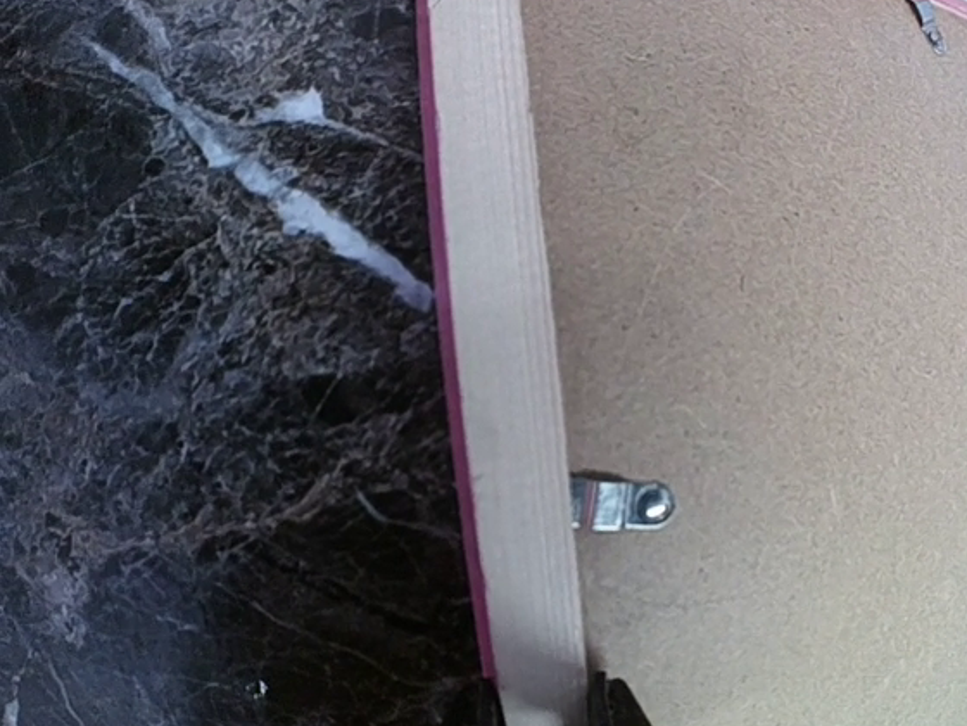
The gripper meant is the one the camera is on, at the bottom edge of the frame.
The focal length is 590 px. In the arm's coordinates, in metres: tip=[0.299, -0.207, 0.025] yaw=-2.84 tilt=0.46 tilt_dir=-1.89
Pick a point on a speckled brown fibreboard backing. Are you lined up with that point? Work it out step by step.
Speckled brown fibreboard backing: pixel (824, 229)
Going straight down, the gripper lands at: (534, 687)
Gap right in the picture: about 0.067 m
Gap up in the picture: about 0.087 m
Picture right, in the arm's axes = (cos(yaw), sin(yaw)) = (cos(-2.84), sin(-2.84)) = (-0.955, -0.297)
Picture up, in the arm's axes = (-sin(yaw), cos(yaw)) = (0.297, -0.955)
Move = gap right * picture right + gap up * picture up = 0.067 * (-0.955, -0.297) + 0.087 * (0.297, -0.955) = (-0.038, -0.103) m
Target = tip + move = (0.299, -0.207) + (-0.038, -0.103) = (0.261, -0.310) m
Length of the move = sqrt((-0.038)^2 + (-0.103)^2) = 0.110 m
Lined up (within 0.02 m)? 0.110 >= 0.02, so no
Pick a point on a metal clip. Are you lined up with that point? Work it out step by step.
Metal clip: pixel (608, 505)
Going straight down, the gripper lands at: (534, 687)
Gap right in the picture: about 0.015 m
Gap up in the picture: about 0.033 m
Picture right, in the arm's axes = (cos(yaw), sin(yaw)) = (cos(-2.84), sin(-2.84)) = (-0.955, -0.297)
Picture up, in the arm's axes = (-sin(yaw), cos(yaw)) = (0.297, -0.955)
Move = gap right * picture right + gap up * picture up = 0.015 * (-0.955, -0.297) + 0.033 * (0.297, -0.955) = (-0.005, -0.036) m
Target = tip + move = (0.299, -0.207) + (-0.005, -0.036) = (0.294, -0.243) m
Length of the move = sqrt((-0.005)^2 + (-0.036)^2) = 0.036 m
Lined up (within 0.02 m)? 0.036 >= 0.02, so no
